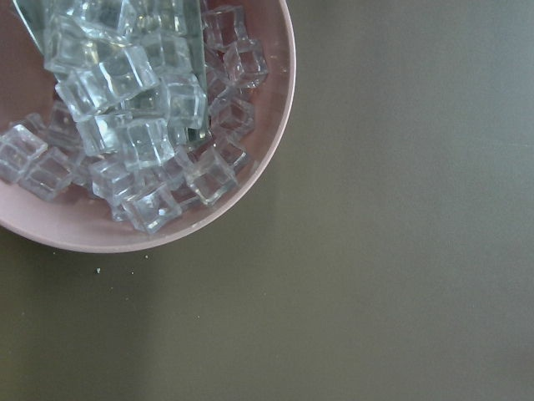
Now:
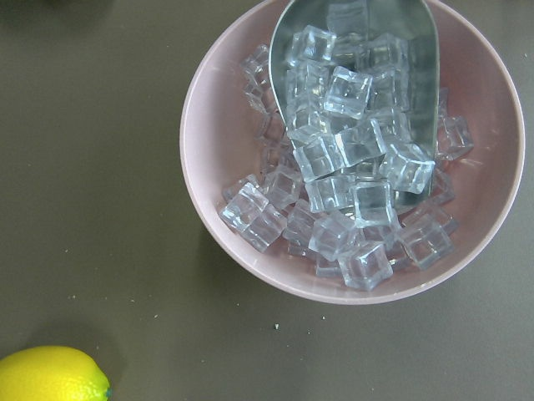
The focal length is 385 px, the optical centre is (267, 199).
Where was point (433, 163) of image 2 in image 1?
[206, 95]
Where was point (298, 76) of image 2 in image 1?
out of view
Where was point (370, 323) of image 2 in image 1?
[194, 257]
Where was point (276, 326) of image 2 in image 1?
[97, 270]
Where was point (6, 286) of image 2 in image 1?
out of view
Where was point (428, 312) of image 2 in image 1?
[248, 240]
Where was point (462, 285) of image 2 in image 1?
[280, 211]
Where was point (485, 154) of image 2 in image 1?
[275, 81]
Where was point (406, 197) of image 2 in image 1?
[190, 133]
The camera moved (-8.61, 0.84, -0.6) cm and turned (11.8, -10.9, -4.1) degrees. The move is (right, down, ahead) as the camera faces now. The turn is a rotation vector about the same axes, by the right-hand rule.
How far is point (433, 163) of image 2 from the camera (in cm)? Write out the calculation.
Same point in image 1: (206, 95)
Lens distortion: small
With the camera's turn undone = (206, 95) rotated by (-11.8, 10.9, 4.1) degrees = (285, 176)
Parallax in x = 285 - 433 = -148 px
Pixels from centre = 285 - 267 = 18 px
Depth = (focal length × move right - pixels from centre × move ahead) / parallax = (385 × (-8.61) - 18 × (-0.6)) / (-148) = (-3314.85 - (-10.8)) / (-148) = -3304.05 / (-148) = 22.3 cm
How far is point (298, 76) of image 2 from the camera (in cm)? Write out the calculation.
Same point in image 1: out of view, so can't triangulate
Estimated depth ≈ 24.6 cm
